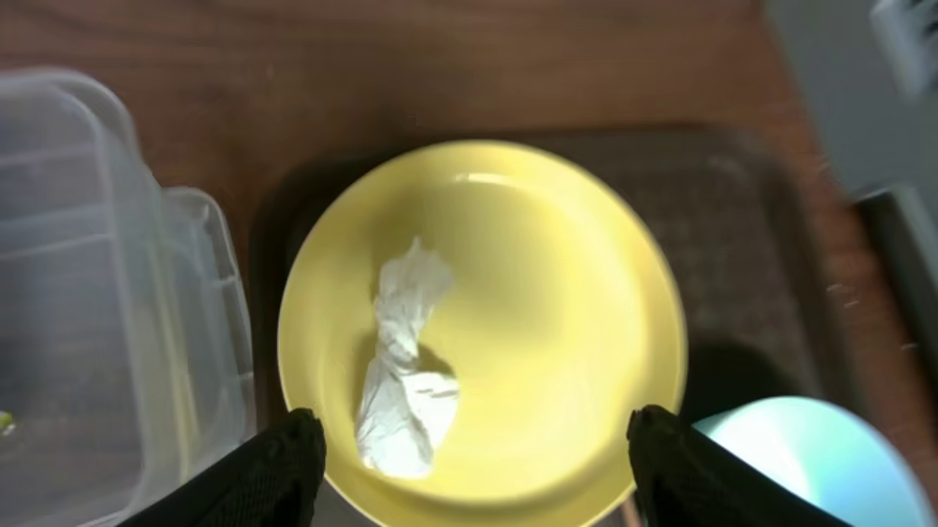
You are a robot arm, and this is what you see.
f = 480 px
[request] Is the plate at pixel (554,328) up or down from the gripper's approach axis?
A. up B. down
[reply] B.
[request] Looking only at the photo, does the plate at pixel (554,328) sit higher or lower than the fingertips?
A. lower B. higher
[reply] B.
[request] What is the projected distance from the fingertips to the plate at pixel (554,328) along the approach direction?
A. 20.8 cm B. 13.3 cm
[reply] B.
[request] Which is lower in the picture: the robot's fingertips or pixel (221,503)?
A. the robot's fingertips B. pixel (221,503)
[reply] B.
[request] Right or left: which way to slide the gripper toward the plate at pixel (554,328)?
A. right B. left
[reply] A.
